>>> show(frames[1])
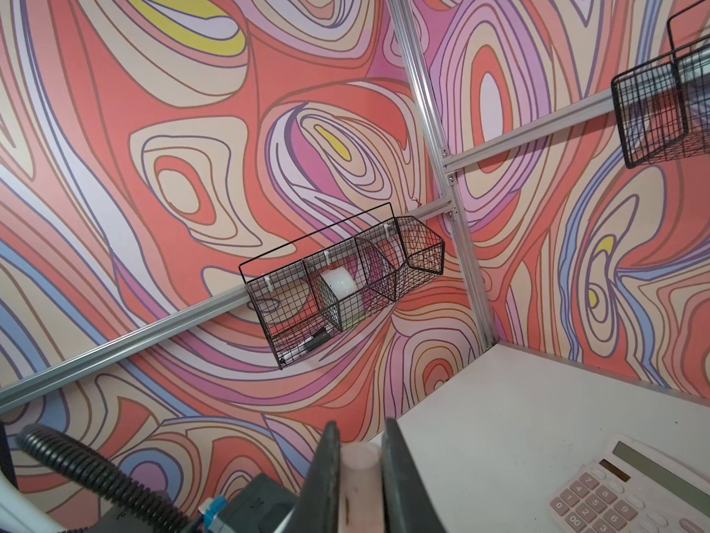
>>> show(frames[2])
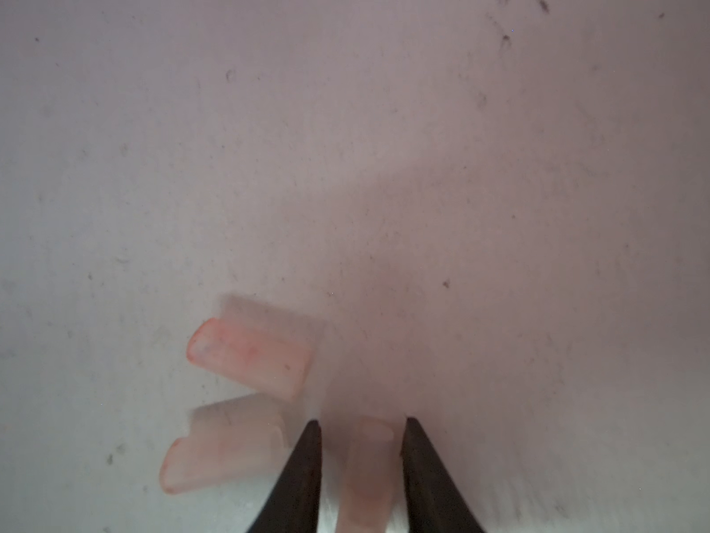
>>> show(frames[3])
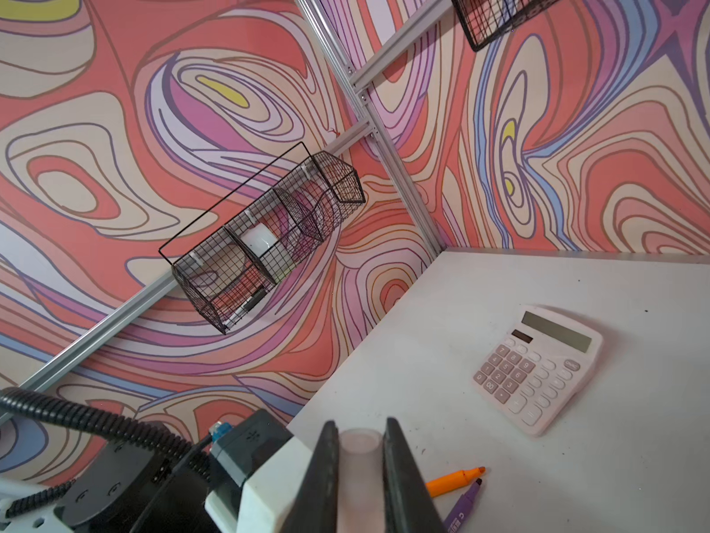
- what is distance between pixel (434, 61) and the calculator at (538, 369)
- 20.5 inches
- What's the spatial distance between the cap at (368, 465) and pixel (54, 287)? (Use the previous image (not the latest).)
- 5.1 inches
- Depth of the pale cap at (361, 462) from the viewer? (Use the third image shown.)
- 2.9 inches
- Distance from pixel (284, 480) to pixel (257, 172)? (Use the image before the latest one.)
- 3.5 inches
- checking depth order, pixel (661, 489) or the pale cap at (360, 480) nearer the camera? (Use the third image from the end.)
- the pale cap at (360, 480)
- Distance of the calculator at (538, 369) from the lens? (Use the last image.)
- 15.4 inches
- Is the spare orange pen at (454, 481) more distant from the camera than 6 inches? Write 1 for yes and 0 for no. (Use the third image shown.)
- 1
